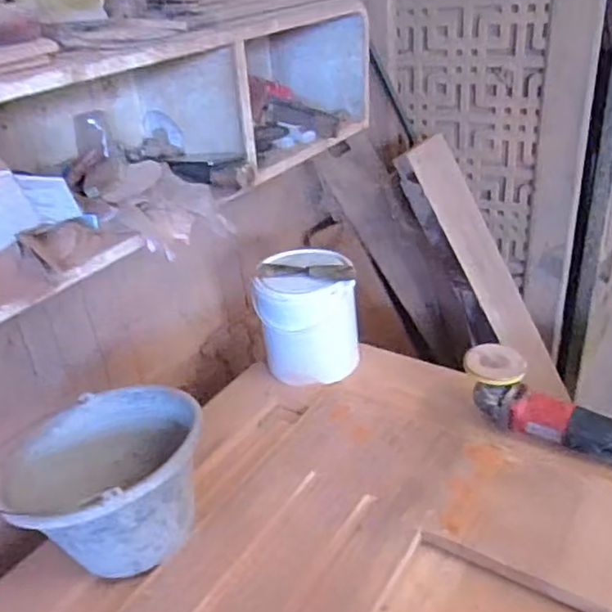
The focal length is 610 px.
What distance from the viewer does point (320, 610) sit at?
0.732 meters

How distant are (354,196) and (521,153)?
0.391 meters

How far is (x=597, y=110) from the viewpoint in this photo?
1312 mm

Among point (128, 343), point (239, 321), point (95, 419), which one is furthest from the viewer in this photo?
point (239, 321)

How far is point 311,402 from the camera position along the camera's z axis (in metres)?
1.079

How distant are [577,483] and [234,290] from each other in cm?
83.8

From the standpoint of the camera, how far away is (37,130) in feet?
2.960

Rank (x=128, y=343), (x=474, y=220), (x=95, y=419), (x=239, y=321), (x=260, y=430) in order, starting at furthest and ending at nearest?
(x=239, y=321), (x=474, y=220), (x=128, y=343), (x=260, y=430), (x=95, y=419)

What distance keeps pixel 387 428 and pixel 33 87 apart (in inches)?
26.85

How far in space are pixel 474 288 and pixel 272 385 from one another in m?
0.482

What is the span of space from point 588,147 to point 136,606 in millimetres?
1258

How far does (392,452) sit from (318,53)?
0.819m

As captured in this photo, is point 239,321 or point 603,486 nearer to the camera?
point 603,486

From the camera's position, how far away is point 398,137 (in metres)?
1.508

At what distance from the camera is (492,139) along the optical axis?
139.9cm

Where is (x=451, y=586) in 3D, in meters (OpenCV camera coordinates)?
(0.178, 0.343, 0.755)

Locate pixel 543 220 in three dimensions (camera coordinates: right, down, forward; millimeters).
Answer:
(546, -196, 1408)

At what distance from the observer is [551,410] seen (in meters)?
0.897

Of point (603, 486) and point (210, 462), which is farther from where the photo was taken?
point (210, 462)

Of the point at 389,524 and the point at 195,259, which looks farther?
the point at 195,259

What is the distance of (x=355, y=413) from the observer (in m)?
1.035

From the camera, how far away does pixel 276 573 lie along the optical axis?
0.772 meters

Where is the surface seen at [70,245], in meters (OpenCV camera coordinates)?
(-0.294, -0.075, 0.768)
